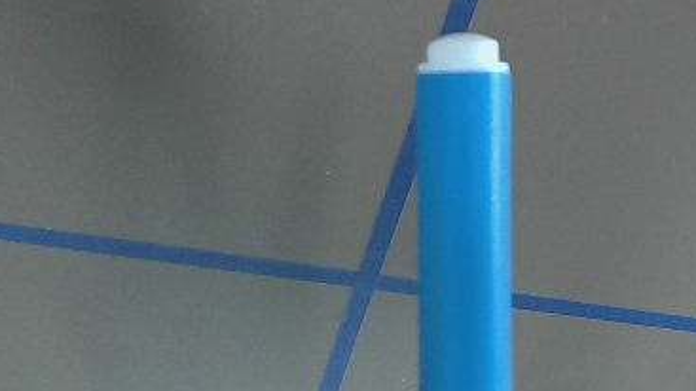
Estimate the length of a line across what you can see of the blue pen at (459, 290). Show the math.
Real span ≈ 1.4 cm
Opposite edges: (420, 290), (511, 290)
Span in pixels = 511 - 420 = 91 px
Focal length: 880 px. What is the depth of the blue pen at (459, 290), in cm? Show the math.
Distance = focal length × real span / span in pixels = 880 × 1.4 / 91 = 13.5 cm
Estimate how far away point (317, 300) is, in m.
0.412
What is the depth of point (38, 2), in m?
0.318
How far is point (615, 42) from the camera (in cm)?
34.3
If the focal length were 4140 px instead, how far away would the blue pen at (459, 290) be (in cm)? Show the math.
Distance = focal length × real span / span in pixels = 4140 × 1.4 / 91 = 63.7 cm
